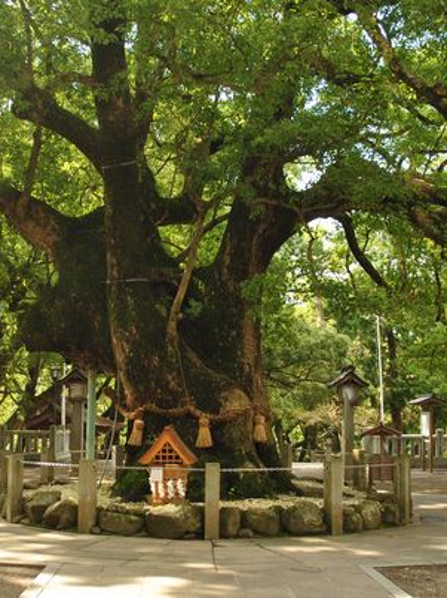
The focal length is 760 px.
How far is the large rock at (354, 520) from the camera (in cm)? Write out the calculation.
Opposite edges: (351, 507), (351, 532)
Actual span ~ 35.9 cm
Apparent span = 532 - 507 = 25 px
Depth = focal length * actual span / apparent span = 760 * 35.9 / 25 = 1091.4 cm
